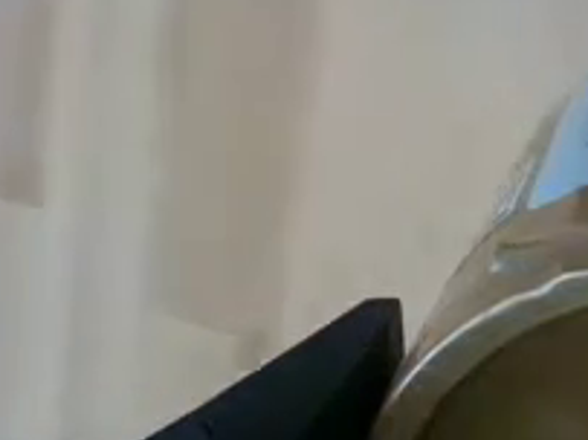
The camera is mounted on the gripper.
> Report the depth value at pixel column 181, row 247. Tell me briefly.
Roughly 32.8 cm.
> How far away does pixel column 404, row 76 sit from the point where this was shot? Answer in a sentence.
I'd say 28.4 cm.
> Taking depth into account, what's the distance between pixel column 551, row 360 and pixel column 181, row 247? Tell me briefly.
About 25.2 cm, straight-line.
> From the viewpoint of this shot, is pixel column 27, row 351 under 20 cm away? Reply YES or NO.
NO
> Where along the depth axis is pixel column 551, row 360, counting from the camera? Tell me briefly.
Looks like 8.2 cm.
